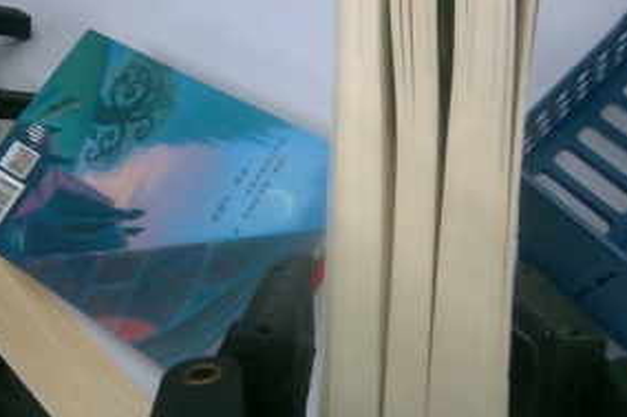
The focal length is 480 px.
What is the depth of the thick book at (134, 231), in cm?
30.5
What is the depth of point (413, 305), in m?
0.09
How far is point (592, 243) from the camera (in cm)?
22.6
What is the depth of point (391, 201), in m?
0.09
